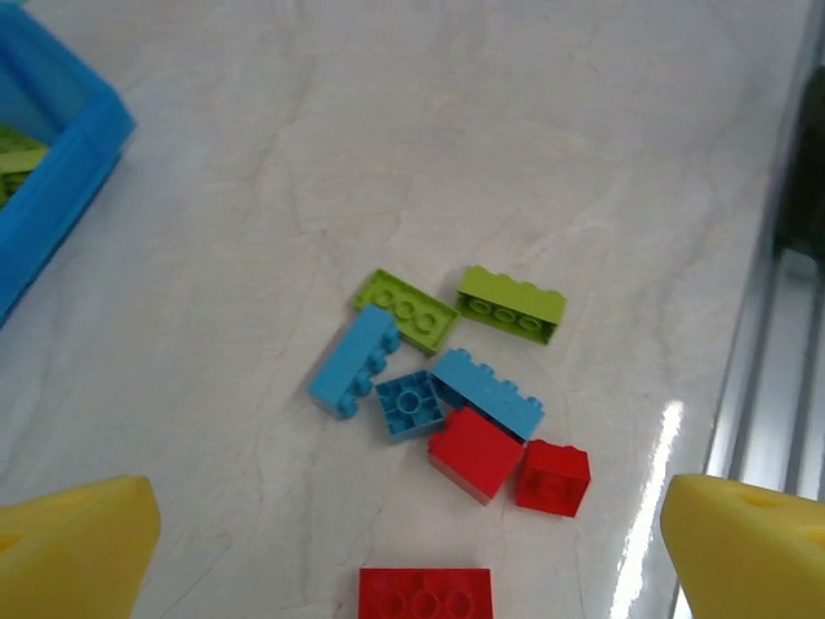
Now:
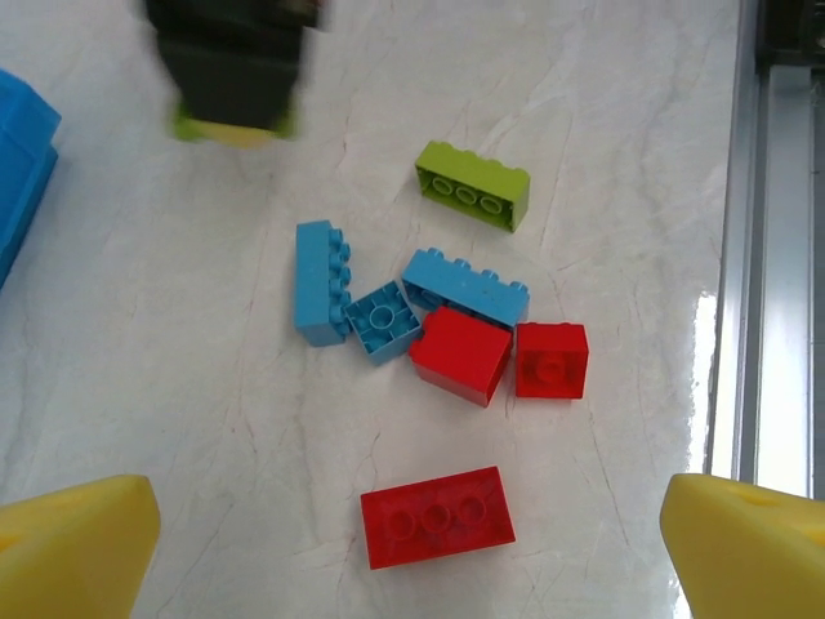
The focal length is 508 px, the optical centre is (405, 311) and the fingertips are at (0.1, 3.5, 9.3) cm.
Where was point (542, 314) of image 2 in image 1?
[549, 428]
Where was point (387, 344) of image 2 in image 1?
[409, 430]
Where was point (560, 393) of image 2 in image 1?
[555, 510]
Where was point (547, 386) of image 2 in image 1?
[545, 501]
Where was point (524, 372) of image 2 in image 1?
[527, 485]
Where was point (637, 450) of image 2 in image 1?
[612, 576]
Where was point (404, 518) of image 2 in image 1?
[395, 599]
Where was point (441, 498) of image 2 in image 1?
[433, 587]
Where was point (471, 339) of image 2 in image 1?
[486, 445]
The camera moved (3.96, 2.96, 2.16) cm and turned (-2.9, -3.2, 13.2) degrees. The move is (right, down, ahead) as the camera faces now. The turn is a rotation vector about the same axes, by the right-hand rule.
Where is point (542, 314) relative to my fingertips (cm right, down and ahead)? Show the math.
In image 1: (549, 428)
Lens distortion: small
With the camera's turn undone = (549, 428) rotated by (2.9, 3.2, -13.2) degrees = (599, 364)
Disparity in x = 599 - 542 = 57 px
Pixels from centre = 599 - 405 = 194 px
Depth = (focal length * move right - pixels from centre * move ahead) / disparity = (508 * 3.96 - 194 * 2.16) / 57 = (2011.68 - 419.04) / 57 = 1592.64 / 57 = 27.9 cm
Right of the camera = (x - centre x) * depth / focal length = (542 - 405) * 27.9 / 508 = 7.5 cm
Down from the camera = (y - centre y) * depth / focal length = (314 - 311) * 27.9 / 508 = 0.2 cm
Offset = (right, down, depth) - fingertips = (7.5, 0.2, 27.9) - (0.1, 3.5, 9.3) = (7.4, -3.3, 18.6) cm
Between the fingers? no
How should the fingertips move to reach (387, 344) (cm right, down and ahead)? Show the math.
In image 1: (409, 430)
Lens distortion: small
With the camera's turn undone = (409, 430) rotated by (2.9, 3.2, -13.2) degrees = (461, 396)
Disparity in x = 461 - 387 = 74 px
Pixels from centre = 461 - 405 = 56 px
Depth = (focal length * move right - pixels from centre * move ahead) / disparity = (508 * 3.96 - 56 * 2.16) / 74 = (2011.68 - 120.96) / 74 = 1890.72 / 74 = 25.6 cm
Right of the camera = (x - centre x) * depth / focal length = (387 - 405) * 25.6 / 508 = -0.9 cm
Down from the camera = (y - centre y) * depth / focal length = (344 - 311) * 25.6 / 508 = 1.7 cm
Offset = (right, down, depth) - fingertips = (-0.9, 1.7, 25.6) - (0.1, 3.5, 9.3) = (-1.0, -1.8, 16.3) cm
Between the fingers? no
